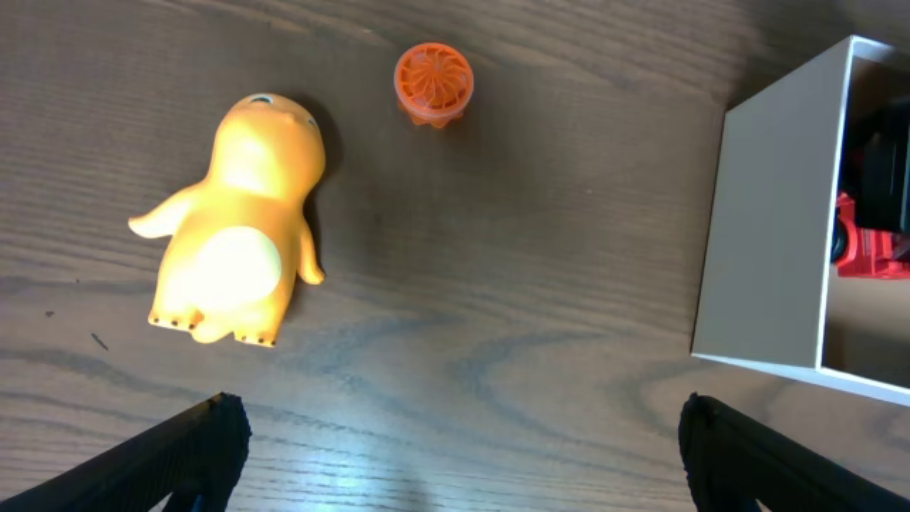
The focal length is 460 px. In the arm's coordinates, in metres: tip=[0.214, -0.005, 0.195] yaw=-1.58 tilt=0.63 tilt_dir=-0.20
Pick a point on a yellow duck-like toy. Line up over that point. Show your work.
Yellow duck-like toy: pixel (242, 249)
Going straight down, the gripper lands at: (412, 359)
Gap right in the picture ≈ -0.090 m
Gap up in the picture ≈ 0.057 m
Picture right, in the arm's axes = (cos(yaw), sin(yaw)) = (cos(-1.58), sin(-1.58)) = (-0.009, -1.000)
Picture up, in the arm's axes = (-sin(yaw), cos(yaw)) = (1.000, -0.009)
Move = gap right · picture right + gap up · picture up = -0.090 · (-0.009, -1.000) + 0.057 · (1.000, -0.009) = (0.058, 0.089) m
Target = tip + move = (0.214, -0.005) + (0.058, 0.089) = (0.272, 0.084) m
Distance to move = √(0.058² + 0.089²) = 0.106 m
Lined up to begin with (within 0.02 m)? 0.106 ≥ 0.02, so no
